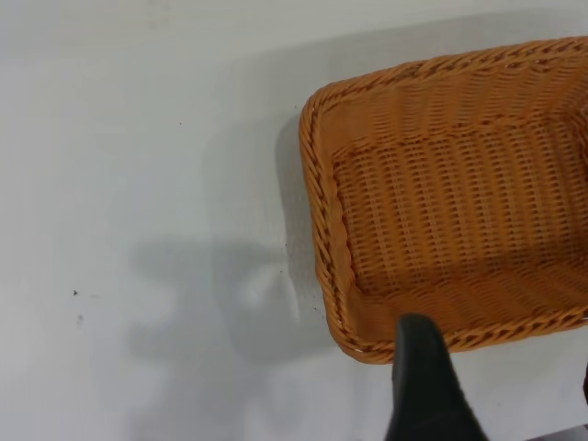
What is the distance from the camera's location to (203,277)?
0.467 m

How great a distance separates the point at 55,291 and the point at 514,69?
0.397 meters

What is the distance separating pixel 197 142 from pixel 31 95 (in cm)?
13.8

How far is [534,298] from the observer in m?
0.440

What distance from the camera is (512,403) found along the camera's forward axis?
0.490 m

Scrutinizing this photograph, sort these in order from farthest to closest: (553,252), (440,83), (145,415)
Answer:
(553,252)
(145,415)
(440,83)

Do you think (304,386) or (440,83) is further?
(304,386)

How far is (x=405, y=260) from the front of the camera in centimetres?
47.2

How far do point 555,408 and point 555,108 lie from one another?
0.854 ft

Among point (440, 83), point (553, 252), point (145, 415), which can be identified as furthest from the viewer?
point (553, 252)

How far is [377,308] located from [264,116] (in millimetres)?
188

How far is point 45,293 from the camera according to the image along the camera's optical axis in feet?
1.484

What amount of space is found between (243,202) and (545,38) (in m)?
0.313

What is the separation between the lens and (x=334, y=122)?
0.429 meters

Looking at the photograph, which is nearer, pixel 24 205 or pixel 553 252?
pixel 24 205

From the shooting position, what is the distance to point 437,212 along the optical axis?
47.8cm

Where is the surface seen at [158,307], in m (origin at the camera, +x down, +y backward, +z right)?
(0.066, -0.461, -0.116)

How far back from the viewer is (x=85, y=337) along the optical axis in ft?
1.489

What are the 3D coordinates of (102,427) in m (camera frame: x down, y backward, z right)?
(0.159, -0.451, -0.157)

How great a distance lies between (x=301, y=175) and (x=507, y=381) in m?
0.251

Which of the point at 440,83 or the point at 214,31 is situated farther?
the point at 214,31

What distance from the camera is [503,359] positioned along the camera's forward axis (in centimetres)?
49.1

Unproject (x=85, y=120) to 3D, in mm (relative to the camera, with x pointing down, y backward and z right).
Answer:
(-87, -465, -176)
